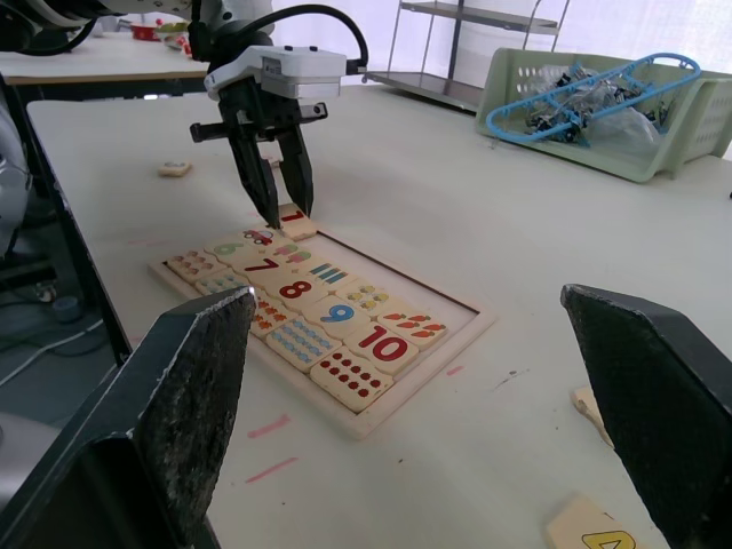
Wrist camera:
Judging by eye, point 716,152 is 0.601 metres from the camera.
From the viewpoint of this photo, point 687,149 is 0.501 metres away.
Looking through the camera, point 224,432 is about 0.082 metres away.
From where the picture was taken, point 407,304 is about 0.277 metres away.
The front-to-back separation from point 301,407 back to point 295,307 is 0.059 metres.
Looking through the camera, point 161,214 is about 0.375 metres away.
The real-world distance between point 407,304 and point 224,432 is approximately 0.202 metres.
Measured point to point, point 716,152 and point 301,407 are 0.685 metres apart.
